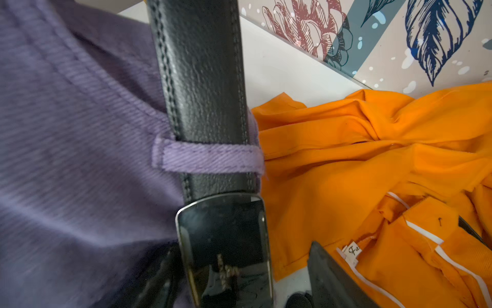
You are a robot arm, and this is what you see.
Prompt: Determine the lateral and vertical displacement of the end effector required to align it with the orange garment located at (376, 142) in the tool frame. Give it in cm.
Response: 21 to the right, 2 down

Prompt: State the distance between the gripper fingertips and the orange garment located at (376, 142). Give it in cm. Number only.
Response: 28

